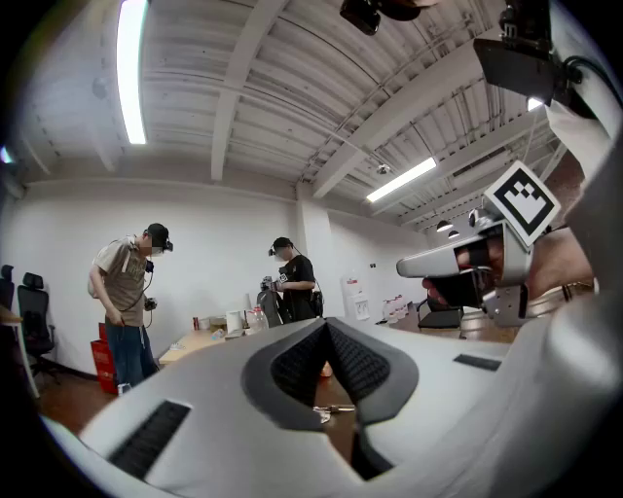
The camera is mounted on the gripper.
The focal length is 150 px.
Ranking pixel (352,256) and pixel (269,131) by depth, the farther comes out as pixel (352,256).
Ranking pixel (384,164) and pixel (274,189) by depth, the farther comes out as pixel (274,189).
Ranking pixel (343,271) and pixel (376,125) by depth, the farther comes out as pixel (343,271).
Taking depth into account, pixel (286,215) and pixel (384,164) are 1.57m apart.
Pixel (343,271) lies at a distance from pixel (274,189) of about 1.81m.
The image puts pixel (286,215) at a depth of 2.28m.
